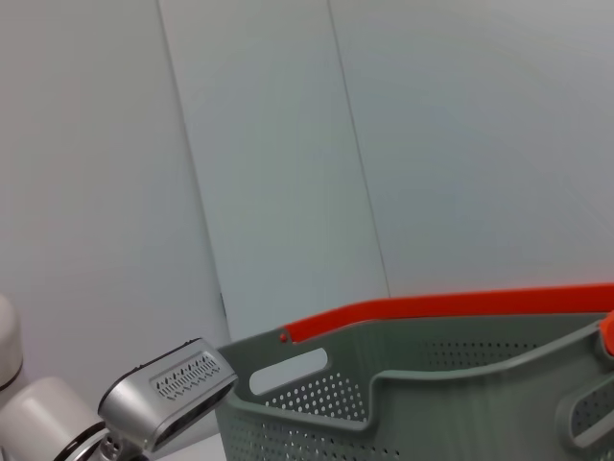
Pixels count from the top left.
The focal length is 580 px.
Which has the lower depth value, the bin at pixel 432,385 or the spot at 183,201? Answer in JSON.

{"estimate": "bin at pixel 432,385"}

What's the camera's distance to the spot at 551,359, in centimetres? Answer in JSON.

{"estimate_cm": 34.6}

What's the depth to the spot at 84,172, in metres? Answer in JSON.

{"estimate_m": 0.911}

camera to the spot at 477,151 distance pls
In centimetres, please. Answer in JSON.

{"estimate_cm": 60.5}

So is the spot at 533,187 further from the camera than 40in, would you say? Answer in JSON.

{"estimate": false}

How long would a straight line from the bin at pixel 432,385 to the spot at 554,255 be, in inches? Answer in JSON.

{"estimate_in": 11.3}

